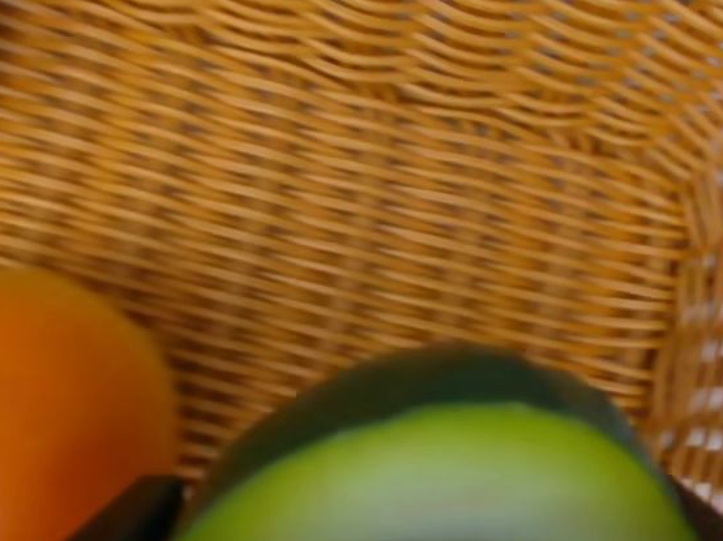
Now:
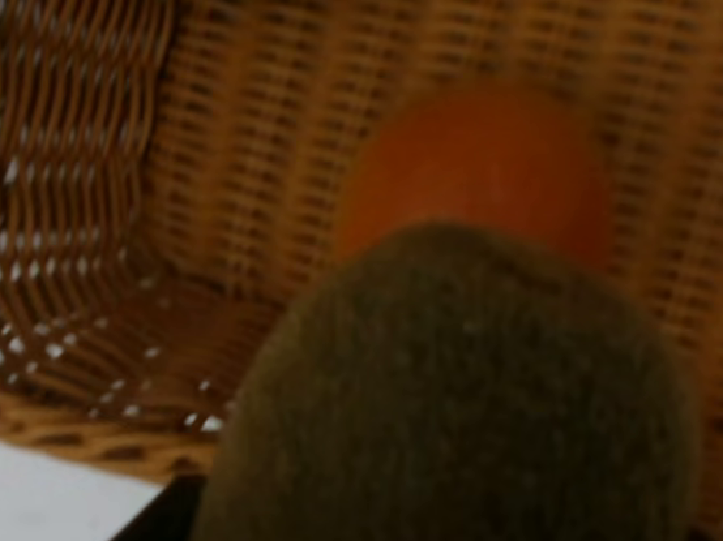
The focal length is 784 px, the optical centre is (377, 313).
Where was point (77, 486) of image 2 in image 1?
out of view
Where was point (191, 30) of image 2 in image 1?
out of view
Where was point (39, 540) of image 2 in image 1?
out of view
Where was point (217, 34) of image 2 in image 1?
out of view
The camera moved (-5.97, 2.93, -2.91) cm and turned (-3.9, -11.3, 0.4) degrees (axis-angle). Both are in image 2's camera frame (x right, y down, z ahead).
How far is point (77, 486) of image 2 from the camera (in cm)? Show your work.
In image 1: out of view, so can't triangulate
Estimated depth: about 24.5 cm
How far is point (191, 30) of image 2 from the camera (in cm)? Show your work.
In image 1: out of view, so can't triangulate
Estimated depth: about 22.4 cm
